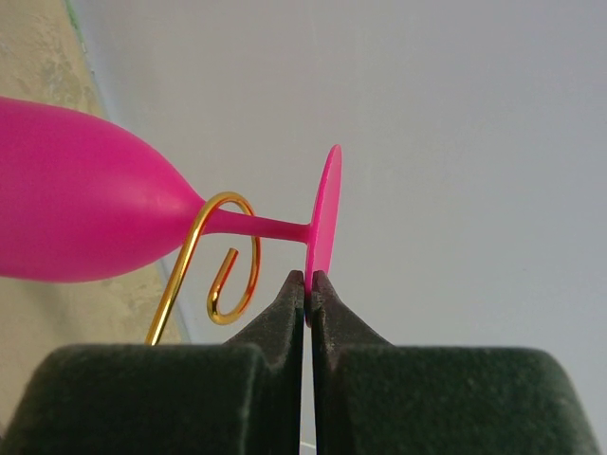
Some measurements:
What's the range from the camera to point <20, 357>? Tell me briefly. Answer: About 34.4 cm.
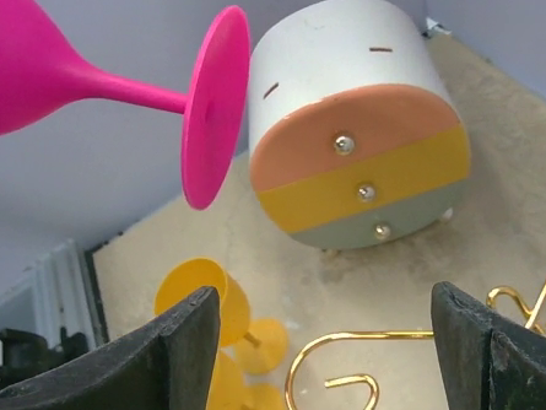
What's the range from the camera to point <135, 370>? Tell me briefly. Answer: About 8.6 cm.
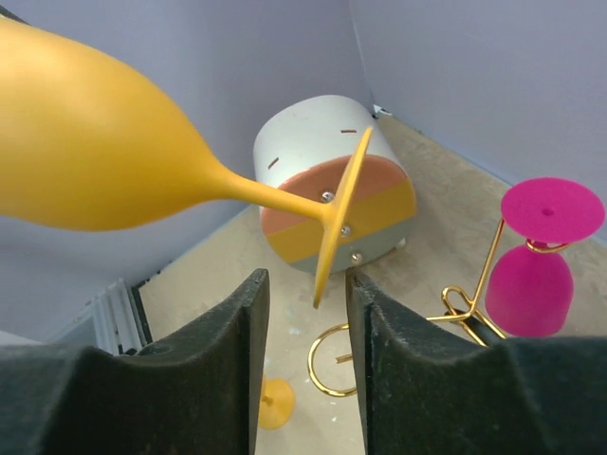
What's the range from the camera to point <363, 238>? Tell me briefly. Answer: About 58.7 cm.
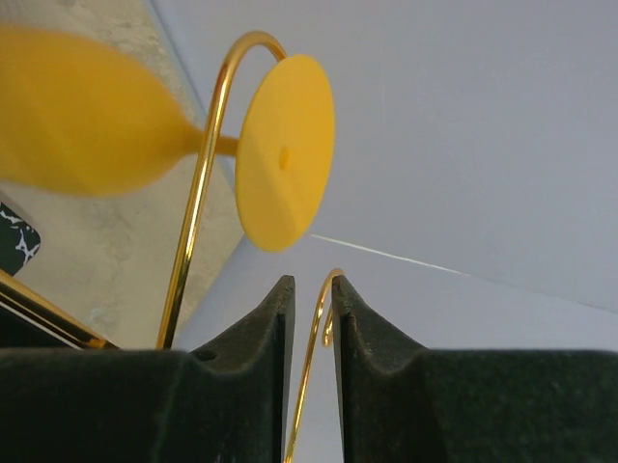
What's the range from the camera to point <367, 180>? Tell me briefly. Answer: About 50.9 cm.
